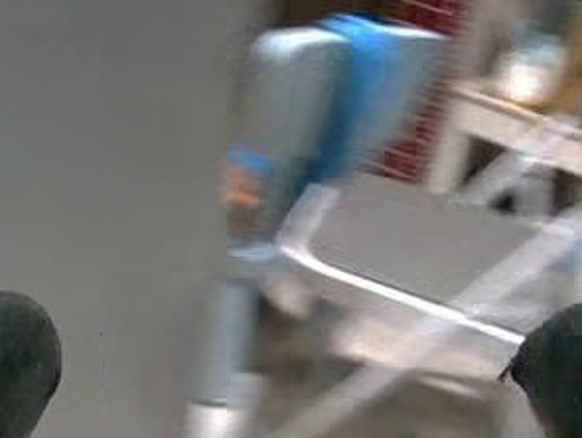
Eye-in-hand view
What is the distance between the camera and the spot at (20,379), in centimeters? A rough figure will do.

9

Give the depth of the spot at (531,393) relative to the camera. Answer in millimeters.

106

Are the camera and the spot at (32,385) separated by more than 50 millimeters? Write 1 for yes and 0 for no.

1

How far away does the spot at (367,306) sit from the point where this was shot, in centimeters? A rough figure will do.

94

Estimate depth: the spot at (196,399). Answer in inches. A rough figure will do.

31

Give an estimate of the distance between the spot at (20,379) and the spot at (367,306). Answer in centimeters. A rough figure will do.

87

